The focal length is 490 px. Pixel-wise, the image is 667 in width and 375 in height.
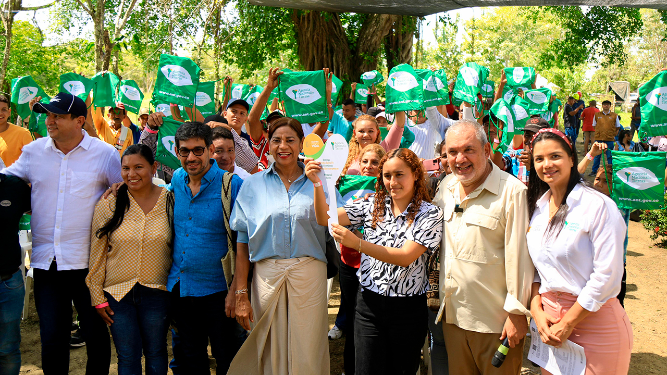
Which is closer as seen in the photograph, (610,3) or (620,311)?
(620,311)

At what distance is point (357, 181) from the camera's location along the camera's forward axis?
11.8 ft

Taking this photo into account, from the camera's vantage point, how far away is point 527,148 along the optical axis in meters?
4.07

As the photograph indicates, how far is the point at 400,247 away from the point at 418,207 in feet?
0.81

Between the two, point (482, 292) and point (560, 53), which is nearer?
point (482, 292)

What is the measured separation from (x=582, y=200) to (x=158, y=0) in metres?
12.2

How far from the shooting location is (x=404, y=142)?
5.13m

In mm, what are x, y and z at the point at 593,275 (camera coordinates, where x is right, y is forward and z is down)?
(1162, 2195, 392)

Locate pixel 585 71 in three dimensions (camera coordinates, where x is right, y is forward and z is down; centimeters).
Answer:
(1652, 3219, -759)

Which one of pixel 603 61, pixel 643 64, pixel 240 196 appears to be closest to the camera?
pixel 240 196

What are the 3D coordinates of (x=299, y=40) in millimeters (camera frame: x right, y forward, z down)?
(-779, 11406, -3401)

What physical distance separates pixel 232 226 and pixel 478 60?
104 ft

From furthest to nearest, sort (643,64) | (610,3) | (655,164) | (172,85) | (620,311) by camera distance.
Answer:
1. (643,64)
2. (610,3)
3. (172,85)
4. (655,164)
5. (620,311)

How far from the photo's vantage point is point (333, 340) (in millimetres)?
4289

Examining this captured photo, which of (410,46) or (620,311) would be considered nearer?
(620,311)

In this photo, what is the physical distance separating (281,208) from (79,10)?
1448 cm

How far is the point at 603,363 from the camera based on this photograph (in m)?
2.26

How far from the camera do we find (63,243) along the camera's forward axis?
3.02m

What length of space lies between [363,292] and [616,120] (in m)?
13.4

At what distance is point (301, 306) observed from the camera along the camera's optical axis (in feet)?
9.41

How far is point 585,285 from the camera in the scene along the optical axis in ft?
7.44

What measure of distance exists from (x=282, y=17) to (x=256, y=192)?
9.92 m

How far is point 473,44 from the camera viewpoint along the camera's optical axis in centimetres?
3347
